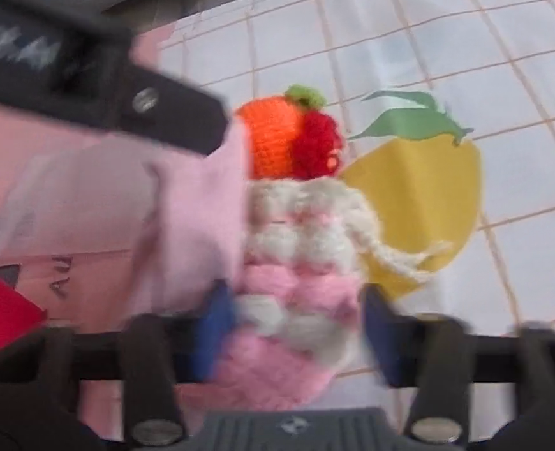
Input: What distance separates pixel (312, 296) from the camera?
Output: 5.4 inches
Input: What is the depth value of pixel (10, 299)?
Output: 8.4 inches
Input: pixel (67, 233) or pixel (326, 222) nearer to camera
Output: pixel (326, 222)
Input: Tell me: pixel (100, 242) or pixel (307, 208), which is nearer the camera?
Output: pixel (307, 208)
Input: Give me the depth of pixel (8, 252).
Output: 10.7 inches
